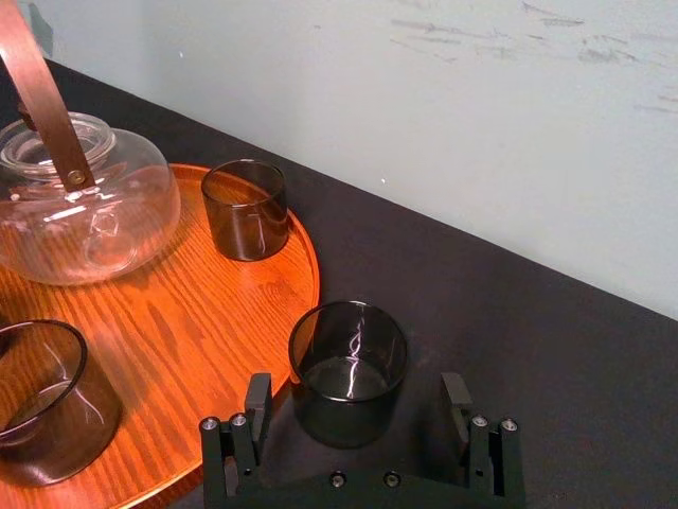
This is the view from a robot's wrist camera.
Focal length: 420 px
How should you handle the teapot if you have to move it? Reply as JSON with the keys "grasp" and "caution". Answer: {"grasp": "Hold it by the brown handle that arches over the top", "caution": "Keep it level and move slowly, as the body is clear and looks like breakable glass and the lid could fall off"}
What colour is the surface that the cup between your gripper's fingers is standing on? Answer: Black
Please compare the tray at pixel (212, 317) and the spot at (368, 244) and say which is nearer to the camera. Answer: the tray at pixel (212, 317)
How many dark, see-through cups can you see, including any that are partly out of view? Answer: Three cups
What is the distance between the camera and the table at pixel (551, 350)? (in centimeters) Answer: 29.6 cm
